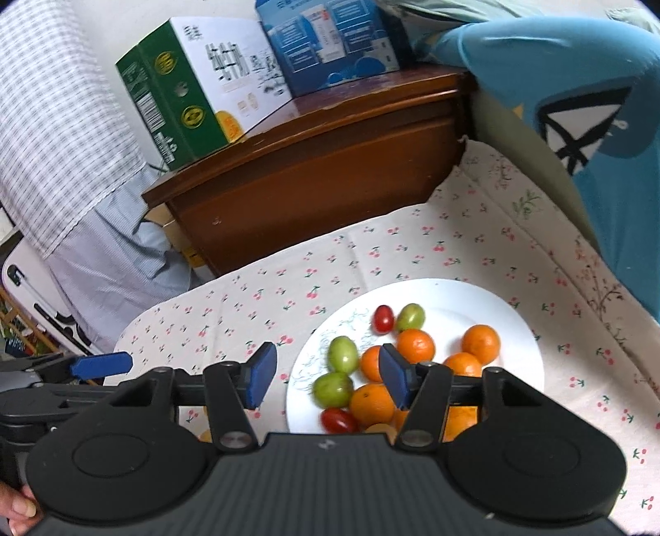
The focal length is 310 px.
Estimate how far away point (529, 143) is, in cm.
20.9
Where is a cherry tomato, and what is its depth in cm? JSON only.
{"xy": [338, 421], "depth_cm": 20.3}
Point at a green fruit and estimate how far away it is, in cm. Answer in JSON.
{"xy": [333, 388], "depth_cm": 21.8}
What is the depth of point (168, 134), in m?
0.344
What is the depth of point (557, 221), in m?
0.192
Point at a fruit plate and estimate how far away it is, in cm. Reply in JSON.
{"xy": [454, 306], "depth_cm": 25.5}
